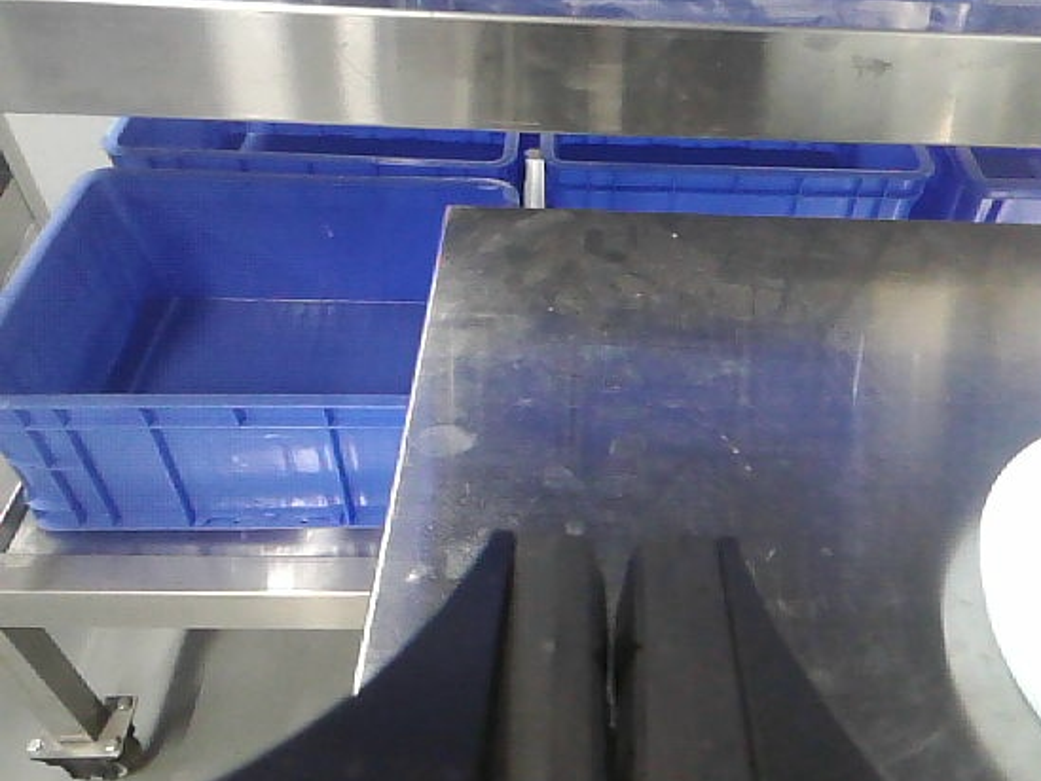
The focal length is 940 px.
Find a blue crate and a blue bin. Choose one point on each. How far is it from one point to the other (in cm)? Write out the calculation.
Blue crate: at (213, 330), depth ≈ 97.9 cm
Blue bin: at (148, 143), depth ≈ 95.5 cm
Offset across the image ≈ 19.5 cm
Depth offset = 97.9 − 95.5 = 2.4 cm
Total distance = √(offset across the image² + depth offset²) = √(19.5² + 2.4²) = 19.6 cm
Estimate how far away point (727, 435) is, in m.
0.39
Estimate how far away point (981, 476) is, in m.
0.38
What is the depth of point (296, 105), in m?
0.45
